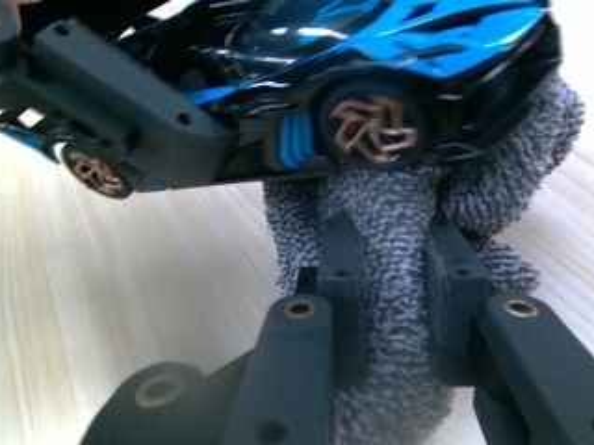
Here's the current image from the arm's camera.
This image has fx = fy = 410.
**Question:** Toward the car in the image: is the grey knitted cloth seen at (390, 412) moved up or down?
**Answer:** up

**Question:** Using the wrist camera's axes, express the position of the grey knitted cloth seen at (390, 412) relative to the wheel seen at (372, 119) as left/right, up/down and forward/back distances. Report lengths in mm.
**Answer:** 4 mm to the right, 57 mm down, 4 mm forward

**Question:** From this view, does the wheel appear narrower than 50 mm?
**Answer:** yes

